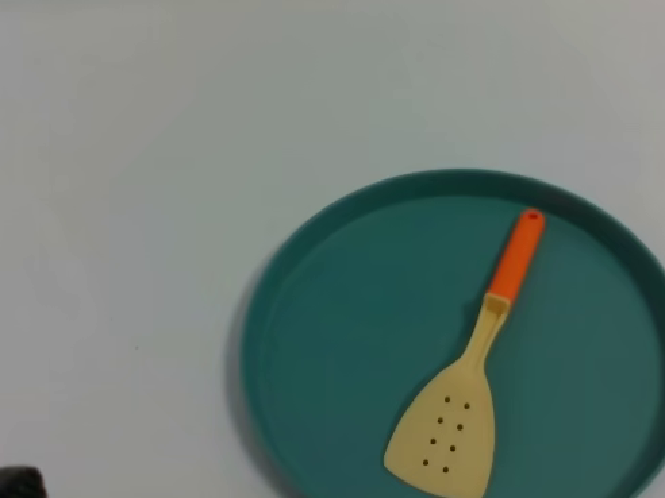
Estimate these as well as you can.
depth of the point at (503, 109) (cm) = 55
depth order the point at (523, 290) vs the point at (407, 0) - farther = point at (407, 0)
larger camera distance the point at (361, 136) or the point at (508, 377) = point at (361, 136)
